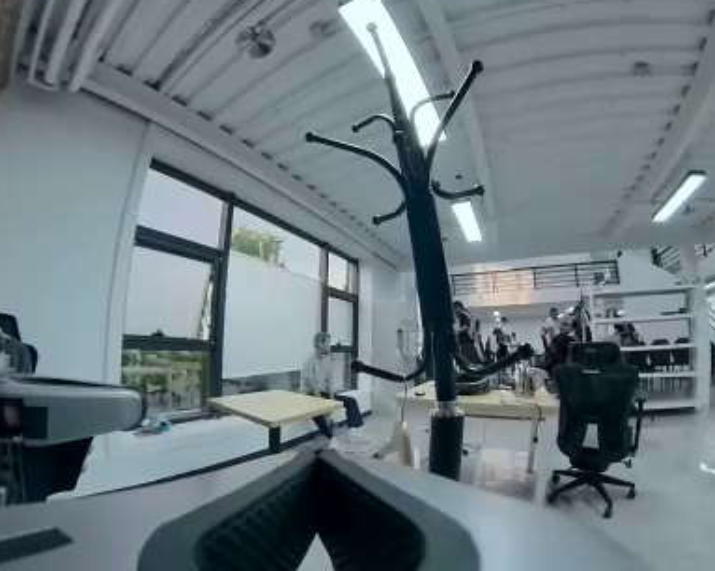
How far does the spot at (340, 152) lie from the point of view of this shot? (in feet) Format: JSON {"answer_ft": 9}
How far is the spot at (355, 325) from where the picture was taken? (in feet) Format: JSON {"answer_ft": 14}
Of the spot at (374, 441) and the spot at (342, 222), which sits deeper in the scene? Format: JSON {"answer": "spot at (342, 222)"}
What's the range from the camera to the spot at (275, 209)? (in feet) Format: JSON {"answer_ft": 10}
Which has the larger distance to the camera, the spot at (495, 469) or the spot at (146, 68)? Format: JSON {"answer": "spot at (495, 469)"}
